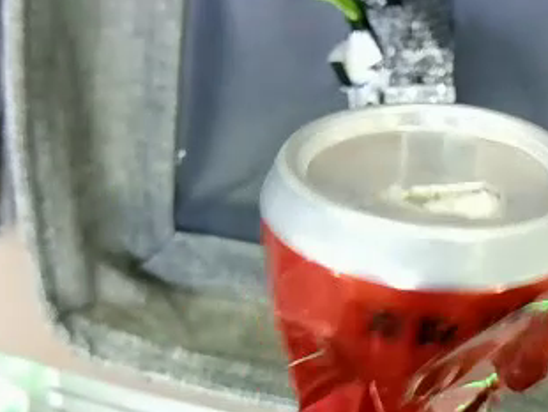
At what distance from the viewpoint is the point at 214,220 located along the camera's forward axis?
1.022 ft

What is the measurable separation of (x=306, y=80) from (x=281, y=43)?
0.063 feet

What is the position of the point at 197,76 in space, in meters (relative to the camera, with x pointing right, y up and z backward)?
(-0.035, 0.057, -0.281)

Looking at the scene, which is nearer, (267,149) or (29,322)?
(267,149)

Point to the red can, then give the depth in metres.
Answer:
[425,283], 0.105 metres

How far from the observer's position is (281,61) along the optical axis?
0.889ft

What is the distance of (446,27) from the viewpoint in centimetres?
21.8

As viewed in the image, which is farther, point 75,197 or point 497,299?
point 75,197

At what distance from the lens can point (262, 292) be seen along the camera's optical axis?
0.32m

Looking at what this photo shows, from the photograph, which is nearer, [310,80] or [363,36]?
[363,36]

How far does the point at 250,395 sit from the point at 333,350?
0.537ft

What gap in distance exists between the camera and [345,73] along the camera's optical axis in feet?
0.80

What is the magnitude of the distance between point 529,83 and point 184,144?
0.506 ft

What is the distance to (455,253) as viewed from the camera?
0.10m

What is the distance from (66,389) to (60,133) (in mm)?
411

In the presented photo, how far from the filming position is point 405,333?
10.6cm

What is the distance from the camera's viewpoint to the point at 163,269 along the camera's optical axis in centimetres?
32.1

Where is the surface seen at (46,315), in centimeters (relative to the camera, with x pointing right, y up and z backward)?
(-9.7, -4.4, -26.2)
